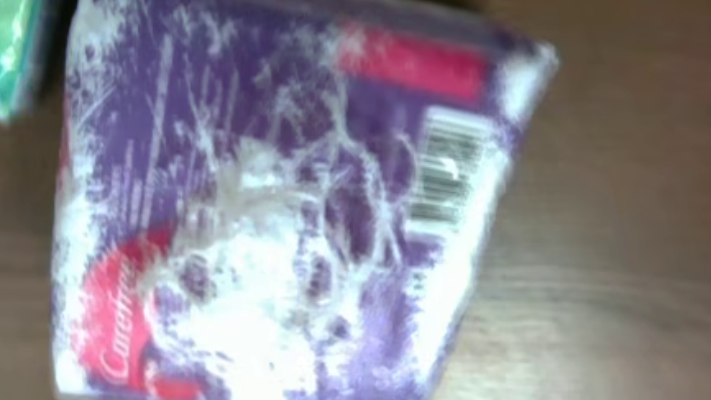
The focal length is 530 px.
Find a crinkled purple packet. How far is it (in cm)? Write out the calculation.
Position in the image: (298, 107)
Edge pixels: (61, 170), (486, 227)
Size in pixels = sqrt((486 - 61)^2 + (227 - 170)^2) = 429 px
Physical size: about 11.2 cm
Depth = focal length * physical size / size in pixels = 530 * 11.2 / 429 = 13.8 cm
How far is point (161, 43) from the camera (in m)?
0.124
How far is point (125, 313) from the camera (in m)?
0.144
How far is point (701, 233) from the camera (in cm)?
20.5
